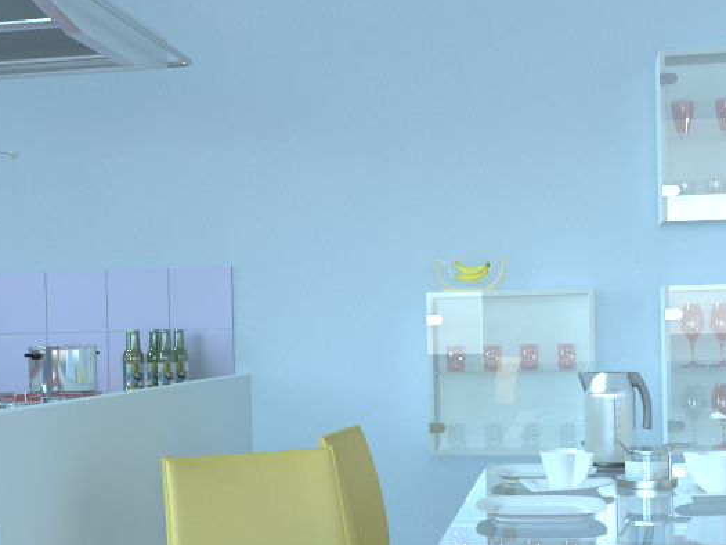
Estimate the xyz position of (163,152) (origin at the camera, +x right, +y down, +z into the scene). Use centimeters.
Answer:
(-60, -36, 368)

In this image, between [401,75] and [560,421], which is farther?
[401,75]

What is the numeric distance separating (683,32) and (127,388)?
182 centimetres

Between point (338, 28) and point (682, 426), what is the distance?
149cm

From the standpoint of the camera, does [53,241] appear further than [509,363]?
Yes

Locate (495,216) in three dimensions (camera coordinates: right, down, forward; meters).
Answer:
(0.38, -0.16, 3.51)

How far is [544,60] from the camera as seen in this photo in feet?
11.5

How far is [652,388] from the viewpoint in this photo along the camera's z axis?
3.41 metres

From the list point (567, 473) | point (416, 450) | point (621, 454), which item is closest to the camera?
point (567, 473)

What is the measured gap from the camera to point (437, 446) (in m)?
3.35

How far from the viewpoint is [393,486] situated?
3523 mm

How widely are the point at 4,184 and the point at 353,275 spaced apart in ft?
3.69

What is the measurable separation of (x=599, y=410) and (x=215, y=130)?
59.0 inches

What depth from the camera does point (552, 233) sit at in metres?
3.48

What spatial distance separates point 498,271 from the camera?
11.5ft

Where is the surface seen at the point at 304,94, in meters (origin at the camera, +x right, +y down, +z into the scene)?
(-0.17, -0.52, 3.62)

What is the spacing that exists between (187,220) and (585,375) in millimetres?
1386

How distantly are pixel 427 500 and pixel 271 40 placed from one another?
1415 mm

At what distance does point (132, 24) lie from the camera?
2.66m

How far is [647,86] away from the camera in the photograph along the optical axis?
345 centimetres

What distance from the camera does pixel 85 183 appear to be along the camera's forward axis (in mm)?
3720

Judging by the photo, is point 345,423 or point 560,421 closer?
point 560,421

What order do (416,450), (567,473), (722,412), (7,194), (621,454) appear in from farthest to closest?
(7,194) > (416,450) > (722,412) > (621,454) > (567,473)
